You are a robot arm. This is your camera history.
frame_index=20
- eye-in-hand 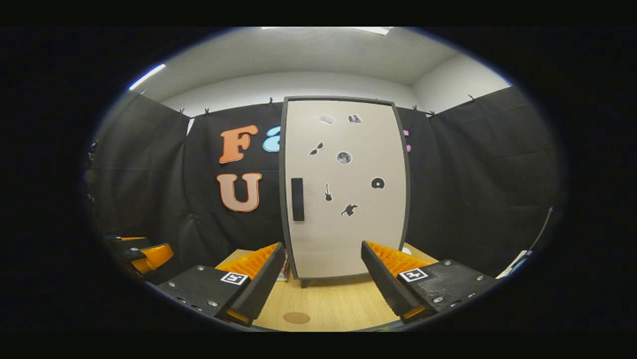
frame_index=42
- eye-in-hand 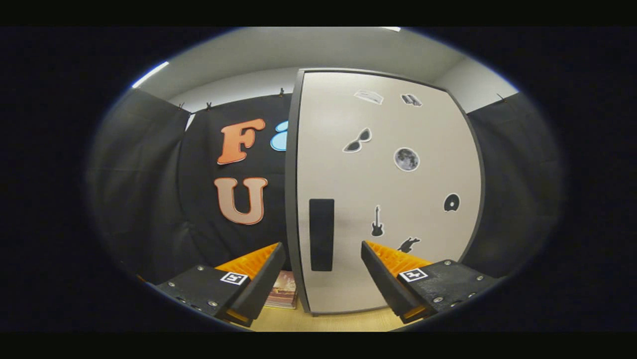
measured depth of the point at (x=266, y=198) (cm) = 72
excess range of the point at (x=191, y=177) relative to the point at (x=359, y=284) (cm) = 41
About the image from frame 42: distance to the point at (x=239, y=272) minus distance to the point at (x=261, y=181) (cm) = -63
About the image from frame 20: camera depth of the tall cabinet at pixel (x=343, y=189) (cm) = 45
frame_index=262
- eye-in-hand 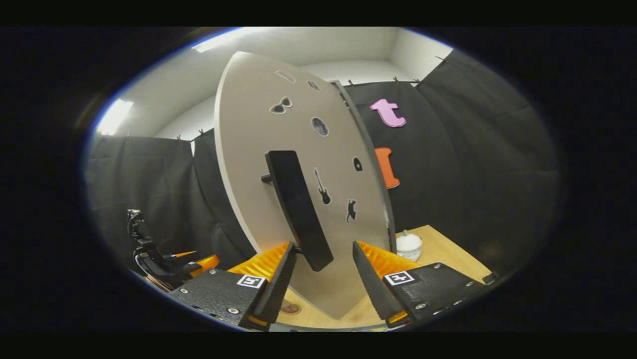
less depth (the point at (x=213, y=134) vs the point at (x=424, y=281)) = point at (x=424, y=281)
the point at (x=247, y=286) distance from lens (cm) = 5
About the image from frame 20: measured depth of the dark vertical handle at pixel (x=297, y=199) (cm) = 44
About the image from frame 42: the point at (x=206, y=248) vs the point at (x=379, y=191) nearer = point at (x=379, y=191)
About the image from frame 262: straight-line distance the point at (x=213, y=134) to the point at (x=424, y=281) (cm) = 85
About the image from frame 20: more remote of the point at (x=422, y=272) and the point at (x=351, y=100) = point at (x=351, y=100)
